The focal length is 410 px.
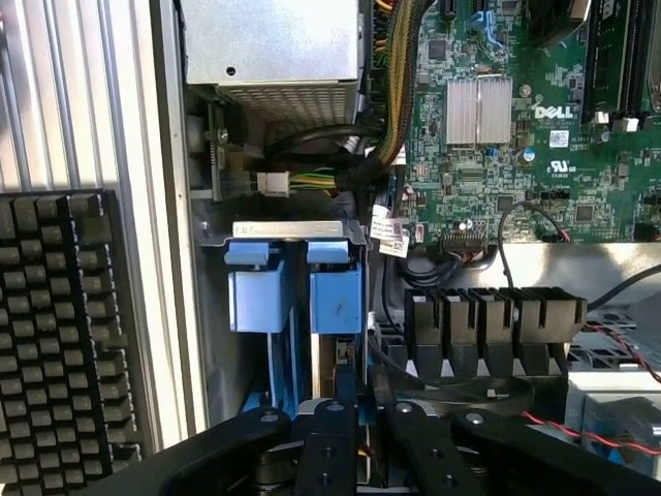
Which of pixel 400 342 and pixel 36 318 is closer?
pixel 400 342

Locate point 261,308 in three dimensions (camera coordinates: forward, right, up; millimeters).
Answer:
(170, -29, -23)

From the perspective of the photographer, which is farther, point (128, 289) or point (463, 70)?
point (128, 289)

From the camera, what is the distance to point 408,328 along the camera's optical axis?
0.819ft

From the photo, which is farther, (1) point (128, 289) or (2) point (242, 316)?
(1) point (128, 289)

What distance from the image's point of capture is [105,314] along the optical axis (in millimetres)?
307

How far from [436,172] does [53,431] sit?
368mm

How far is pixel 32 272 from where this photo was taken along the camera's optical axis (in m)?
0.302

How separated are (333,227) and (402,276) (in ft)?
0.490

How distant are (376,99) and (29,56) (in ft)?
0.881

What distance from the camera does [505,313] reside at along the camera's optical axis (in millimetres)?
235

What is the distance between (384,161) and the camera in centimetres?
22.4

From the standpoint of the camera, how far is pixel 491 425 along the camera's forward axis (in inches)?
3.78

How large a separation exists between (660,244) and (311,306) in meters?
0.295

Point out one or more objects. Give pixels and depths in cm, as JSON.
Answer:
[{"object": "disk", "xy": [337, 302], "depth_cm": 17.0}]

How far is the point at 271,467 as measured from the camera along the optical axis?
9.7 centimetres

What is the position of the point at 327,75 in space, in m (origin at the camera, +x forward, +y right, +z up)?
(0.145, -0.001, 0.063)

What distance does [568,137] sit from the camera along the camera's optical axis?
0.939 feet
